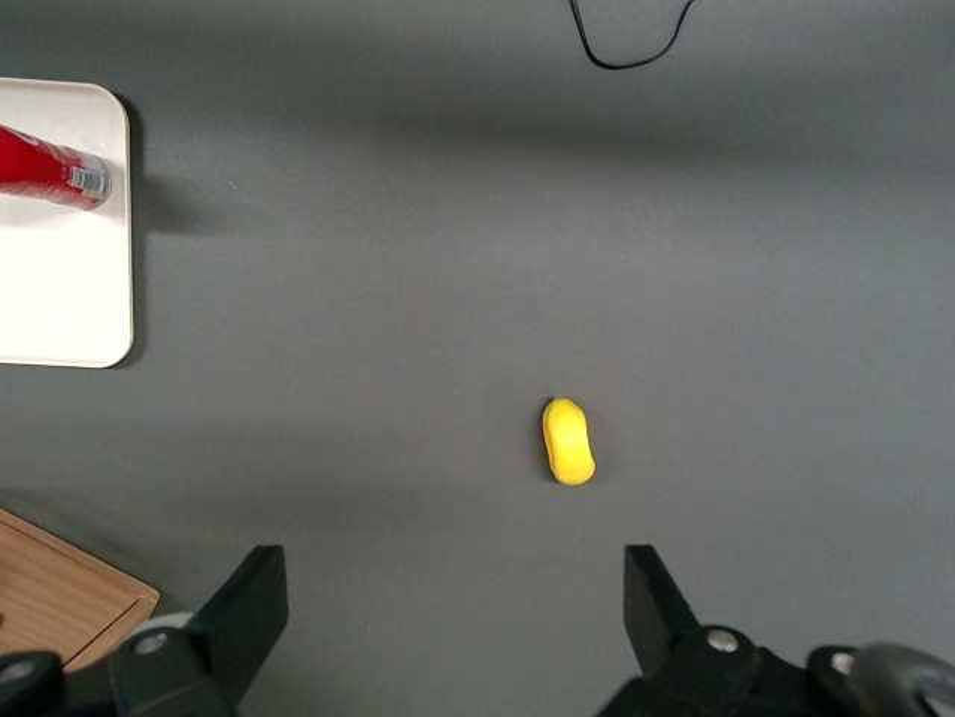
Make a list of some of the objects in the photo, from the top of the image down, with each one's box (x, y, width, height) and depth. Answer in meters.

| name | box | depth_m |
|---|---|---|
| white tray | [0, 78, 133, 289] | 0.562 |
| red can | [0, 125, 112, 84] | 0.455 |
| yellow toy | [542, 397, 53, 88] | 0.548 |
| wooden box | [0, 509, 158, 160] | 0.535 |

